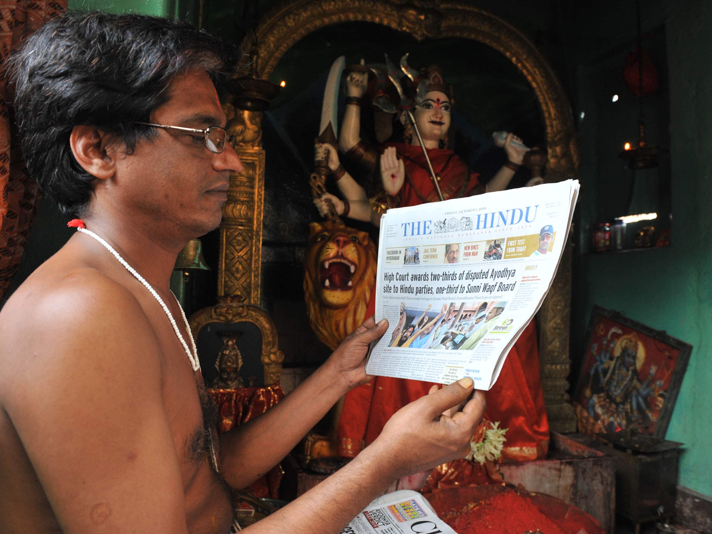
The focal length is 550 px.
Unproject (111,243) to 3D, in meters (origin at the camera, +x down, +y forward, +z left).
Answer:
(-0.04, 1.00, 0.45)

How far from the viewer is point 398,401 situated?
9.40 ft

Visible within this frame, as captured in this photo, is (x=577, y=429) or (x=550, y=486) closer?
(x=550, y=486)

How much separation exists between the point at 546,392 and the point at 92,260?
10.5ft

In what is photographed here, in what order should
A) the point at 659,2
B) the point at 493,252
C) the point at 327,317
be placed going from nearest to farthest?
the point at 493,252, the point at 327,317, the point at 659,2

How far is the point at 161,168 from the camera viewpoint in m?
0.99

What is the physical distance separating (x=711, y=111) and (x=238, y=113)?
2582mm

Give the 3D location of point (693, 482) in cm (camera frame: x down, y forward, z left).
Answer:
(117, 302, -182)

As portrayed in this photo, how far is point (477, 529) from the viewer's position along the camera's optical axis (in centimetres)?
200

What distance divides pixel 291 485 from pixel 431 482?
0.72 metres

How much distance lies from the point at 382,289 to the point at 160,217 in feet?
1.79

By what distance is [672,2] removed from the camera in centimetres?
333

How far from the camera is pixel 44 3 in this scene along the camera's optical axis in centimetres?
119

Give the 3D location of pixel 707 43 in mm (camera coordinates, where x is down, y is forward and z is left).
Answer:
(-1240, 3102, -1947)

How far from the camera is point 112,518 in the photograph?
697 mm

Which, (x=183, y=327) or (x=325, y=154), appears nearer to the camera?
(x=183, y=327)

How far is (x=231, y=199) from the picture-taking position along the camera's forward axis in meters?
2.87

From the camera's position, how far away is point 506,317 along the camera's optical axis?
3.37ft

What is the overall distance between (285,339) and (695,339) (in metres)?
2.31

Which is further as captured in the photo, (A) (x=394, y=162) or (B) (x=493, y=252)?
(A) (x=394, y=162)

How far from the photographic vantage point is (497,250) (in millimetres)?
1110

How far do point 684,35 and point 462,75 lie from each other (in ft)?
4.24

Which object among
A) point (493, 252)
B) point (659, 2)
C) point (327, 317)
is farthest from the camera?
point (659, 2)
